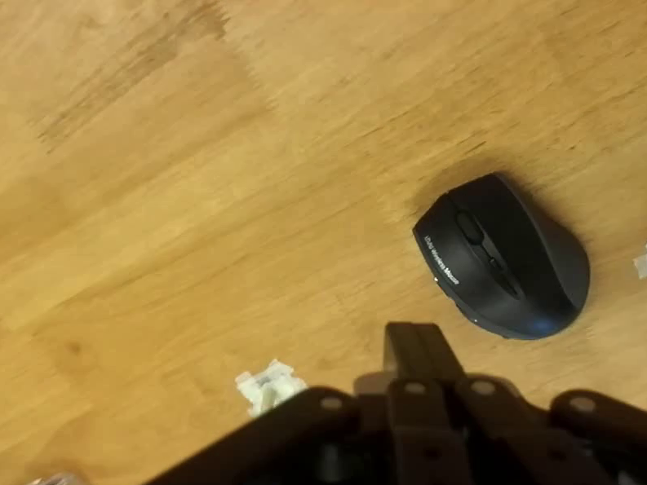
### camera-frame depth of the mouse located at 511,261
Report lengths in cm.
30.6 cm

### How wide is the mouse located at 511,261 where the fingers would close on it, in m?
0.069 m

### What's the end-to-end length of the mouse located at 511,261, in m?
0.100 m

